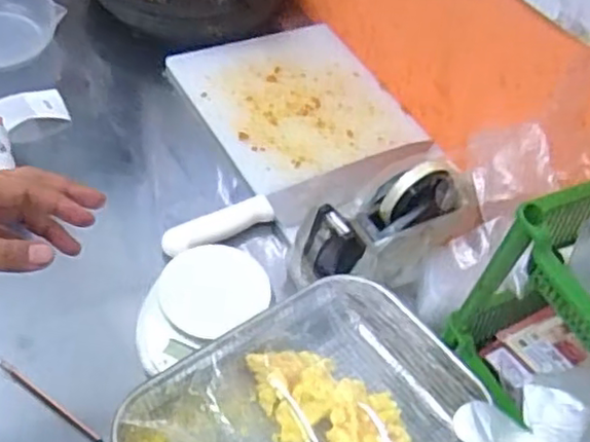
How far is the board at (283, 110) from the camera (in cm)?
87.3
